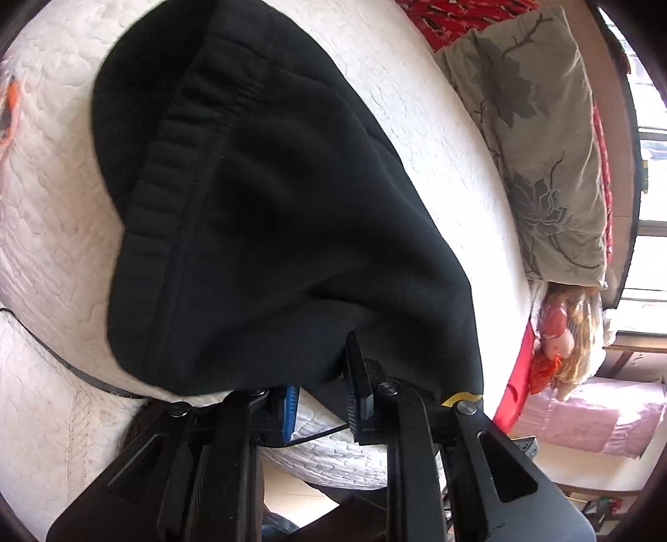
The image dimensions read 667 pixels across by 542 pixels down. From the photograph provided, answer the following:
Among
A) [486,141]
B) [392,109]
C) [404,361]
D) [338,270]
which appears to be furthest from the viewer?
[486,141]

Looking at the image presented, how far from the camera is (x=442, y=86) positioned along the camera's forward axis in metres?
0.259

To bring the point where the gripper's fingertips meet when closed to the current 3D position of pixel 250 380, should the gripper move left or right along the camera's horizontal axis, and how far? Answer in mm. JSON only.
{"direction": "left", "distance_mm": 26}

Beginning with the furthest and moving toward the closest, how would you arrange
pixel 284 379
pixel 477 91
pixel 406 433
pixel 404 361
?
1. pixel 477 91
2. pixel 404 361
3. pixel 284 379
4. pixel 406 433

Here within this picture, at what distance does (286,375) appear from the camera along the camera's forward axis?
0.305 feet

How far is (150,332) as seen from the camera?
0.075 metres

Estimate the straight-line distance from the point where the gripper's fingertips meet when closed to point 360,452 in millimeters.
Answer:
188

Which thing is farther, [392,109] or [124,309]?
[392,109]

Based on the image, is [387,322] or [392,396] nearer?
[392,396]

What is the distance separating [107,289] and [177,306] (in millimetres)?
61

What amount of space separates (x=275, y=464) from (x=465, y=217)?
35.3cm

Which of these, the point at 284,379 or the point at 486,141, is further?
the point at 486,141

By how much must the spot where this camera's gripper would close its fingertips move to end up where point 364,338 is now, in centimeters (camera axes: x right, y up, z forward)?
(2.5, -0.1, 1.0)

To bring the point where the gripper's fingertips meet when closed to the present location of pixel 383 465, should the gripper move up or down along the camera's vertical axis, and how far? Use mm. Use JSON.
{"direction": "down", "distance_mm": 207}

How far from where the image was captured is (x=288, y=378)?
0.093 metres

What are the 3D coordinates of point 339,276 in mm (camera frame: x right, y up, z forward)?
(9, -1, 125)

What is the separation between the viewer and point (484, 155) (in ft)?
1.107

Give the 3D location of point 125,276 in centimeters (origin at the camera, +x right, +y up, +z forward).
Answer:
(-6.6, -0.1, 6.9)

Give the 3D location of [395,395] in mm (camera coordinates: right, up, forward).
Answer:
(23, -37, 70)

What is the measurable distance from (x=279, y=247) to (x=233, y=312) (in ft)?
0.111

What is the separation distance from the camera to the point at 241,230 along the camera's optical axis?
0.100 meters

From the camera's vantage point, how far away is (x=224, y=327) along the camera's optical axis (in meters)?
0.096

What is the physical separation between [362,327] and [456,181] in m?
0.226

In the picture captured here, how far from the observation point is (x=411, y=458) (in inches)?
1.75

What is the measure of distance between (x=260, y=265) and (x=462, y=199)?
26.4cm

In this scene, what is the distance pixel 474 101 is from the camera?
11.81 inches

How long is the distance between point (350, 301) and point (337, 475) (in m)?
0.249
